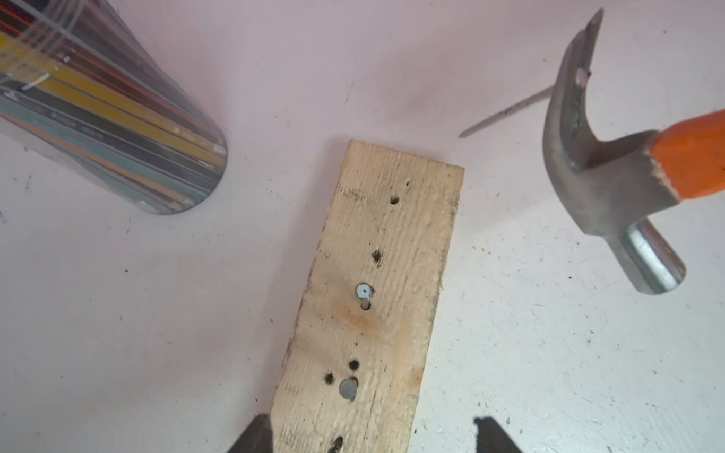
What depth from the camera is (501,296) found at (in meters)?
0.25

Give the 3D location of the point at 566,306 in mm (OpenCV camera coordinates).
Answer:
(142, 52, 243)

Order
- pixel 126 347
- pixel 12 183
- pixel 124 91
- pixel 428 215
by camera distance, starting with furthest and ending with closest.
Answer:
1. pixel 12 183
2. pixel 126 347
3. pixel 428 215
4. pixel 124 91

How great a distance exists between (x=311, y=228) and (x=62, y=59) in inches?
6.20

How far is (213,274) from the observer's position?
0.26 metres

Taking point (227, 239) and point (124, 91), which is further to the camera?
point (227, 239)

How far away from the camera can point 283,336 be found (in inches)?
9.67

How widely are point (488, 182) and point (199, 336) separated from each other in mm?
233

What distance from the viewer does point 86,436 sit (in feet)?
0.77

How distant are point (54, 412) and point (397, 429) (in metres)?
0.23

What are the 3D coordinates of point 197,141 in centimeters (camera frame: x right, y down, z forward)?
(-11.1, -5.4, 24.4)

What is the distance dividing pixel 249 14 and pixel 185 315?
246 mm

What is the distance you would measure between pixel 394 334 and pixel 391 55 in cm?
21.8

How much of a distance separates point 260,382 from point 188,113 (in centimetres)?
17.2

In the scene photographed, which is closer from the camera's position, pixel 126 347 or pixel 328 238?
pixel 328 238

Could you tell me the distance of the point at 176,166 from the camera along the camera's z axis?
0.768ft

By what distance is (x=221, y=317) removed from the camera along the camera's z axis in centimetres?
25.1

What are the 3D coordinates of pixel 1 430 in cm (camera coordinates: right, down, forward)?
(-23.8, 12.7, 23.7)

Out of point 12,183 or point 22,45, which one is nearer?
point 22,45

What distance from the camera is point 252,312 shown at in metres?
0.25

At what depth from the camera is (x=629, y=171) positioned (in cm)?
13.5

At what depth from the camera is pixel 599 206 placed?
0.15 meters

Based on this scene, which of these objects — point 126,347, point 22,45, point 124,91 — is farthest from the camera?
point 126,347
